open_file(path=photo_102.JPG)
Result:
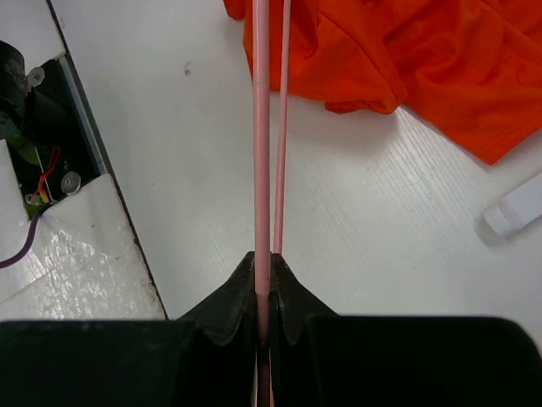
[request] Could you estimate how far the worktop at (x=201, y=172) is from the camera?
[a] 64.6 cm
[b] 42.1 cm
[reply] b
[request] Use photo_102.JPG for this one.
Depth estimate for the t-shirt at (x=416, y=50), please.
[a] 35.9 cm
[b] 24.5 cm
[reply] a
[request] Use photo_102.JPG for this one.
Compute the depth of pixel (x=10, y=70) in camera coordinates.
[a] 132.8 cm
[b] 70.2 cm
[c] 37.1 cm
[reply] c
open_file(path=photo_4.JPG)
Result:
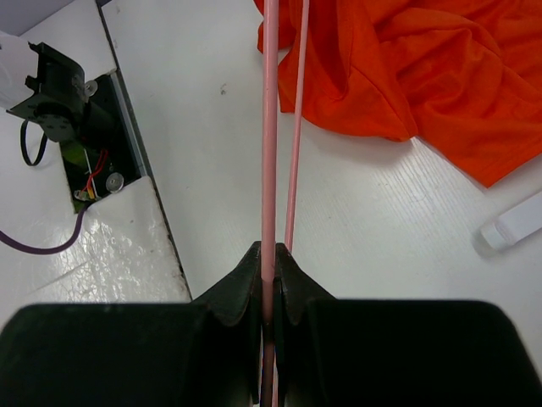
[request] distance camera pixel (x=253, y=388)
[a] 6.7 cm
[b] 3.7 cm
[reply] a
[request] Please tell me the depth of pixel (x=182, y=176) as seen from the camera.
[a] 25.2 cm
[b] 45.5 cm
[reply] b
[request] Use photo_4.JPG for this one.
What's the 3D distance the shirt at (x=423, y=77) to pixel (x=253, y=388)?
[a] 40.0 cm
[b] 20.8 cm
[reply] a
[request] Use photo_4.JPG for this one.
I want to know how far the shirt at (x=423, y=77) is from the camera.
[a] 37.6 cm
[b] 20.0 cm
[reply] a
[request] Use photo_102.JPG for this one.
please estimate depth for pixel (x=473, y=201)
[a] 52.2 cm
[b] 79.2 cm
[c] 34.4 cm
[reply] c
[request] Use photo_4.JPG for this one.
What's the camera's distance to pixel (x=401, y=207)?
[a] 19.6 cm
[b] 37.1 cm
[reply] b
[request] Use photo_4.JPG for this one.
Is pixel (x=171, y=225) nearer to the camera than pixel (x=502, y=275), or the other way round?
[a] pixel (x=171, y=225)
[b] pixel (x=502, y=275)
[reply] b
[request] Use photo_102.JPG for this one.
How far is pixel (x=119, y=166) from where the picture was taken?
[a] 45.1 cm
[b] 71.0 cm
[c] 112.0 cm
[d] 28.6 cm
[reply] a
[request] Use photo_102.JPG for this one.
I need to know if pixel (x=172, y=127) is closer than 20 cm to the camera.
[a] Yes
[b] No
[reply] b
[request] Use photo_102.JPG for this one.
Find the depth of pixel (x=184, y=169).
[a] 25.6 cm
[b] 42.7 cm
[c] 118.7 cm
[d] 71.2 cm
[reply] b
